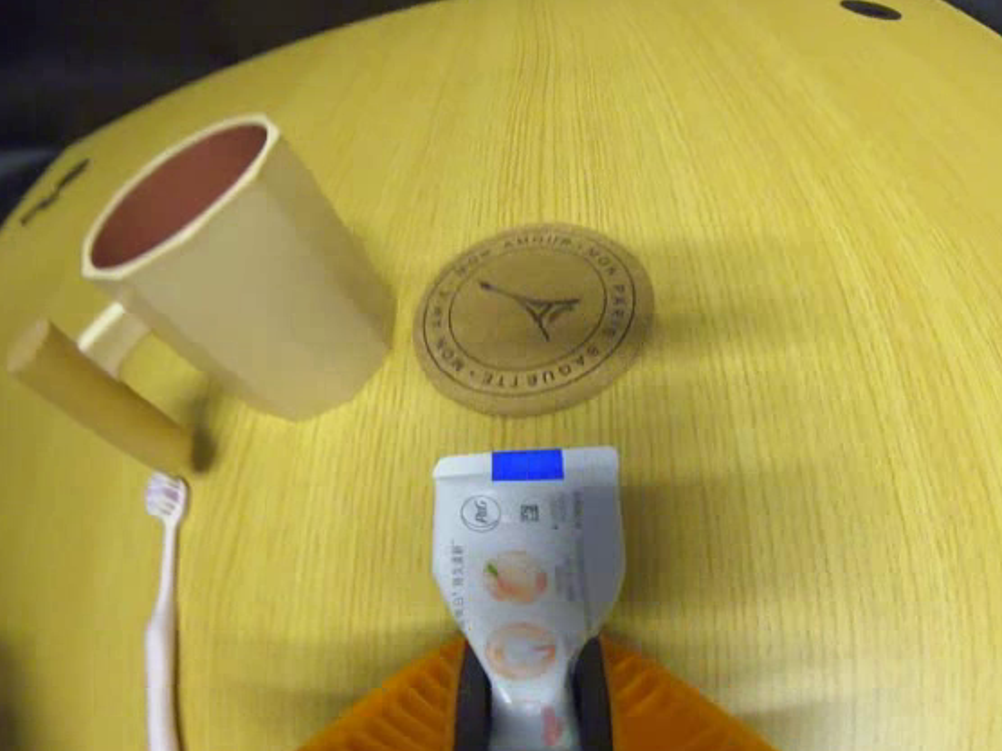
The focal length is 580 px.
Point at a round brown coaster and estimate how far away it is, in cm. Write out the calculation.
Pixel: (537, 301)
Edges: (418, 358), (647, 282)
Size in the image = √((647 - 418)² + (358 - 282)²) = 241 px
True size ≈ 9.6 cm
Depth = focal length × true size / size in the image = 580 × 9.6 / 241 = 23.1 cm
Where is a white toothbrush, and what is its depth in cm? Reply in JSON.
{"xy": [170, 496], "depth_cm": 21.8}
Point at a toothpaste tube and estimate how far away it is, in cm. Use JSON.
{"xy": [505, 514], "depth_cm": 12.9}
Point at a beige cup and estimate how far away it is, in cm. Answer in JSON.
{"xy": [226, 265], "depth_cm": 15.5}
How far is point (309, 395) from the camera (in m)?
0.214
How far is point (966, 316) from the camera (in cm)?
17.7
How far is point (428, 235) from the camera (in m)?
0.262
